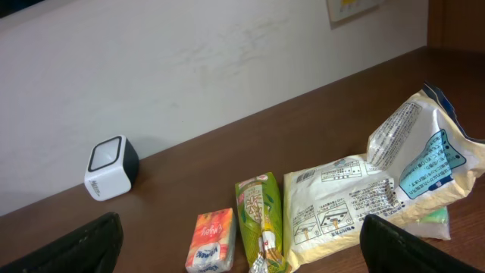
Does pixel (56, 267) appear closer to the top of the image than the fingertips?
No.
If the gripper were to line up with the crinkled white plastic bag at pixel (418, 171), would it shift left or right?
Right.
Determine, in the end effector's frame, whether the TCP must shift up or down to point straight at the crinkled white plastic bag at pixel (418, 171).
Down.
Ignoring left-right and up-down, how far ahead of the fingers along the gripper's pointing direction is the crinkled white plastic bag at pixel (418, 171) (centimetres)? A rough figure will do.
10 centimetres.
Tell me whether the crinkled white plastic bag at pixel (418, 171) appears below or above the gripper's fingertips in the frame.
Above.
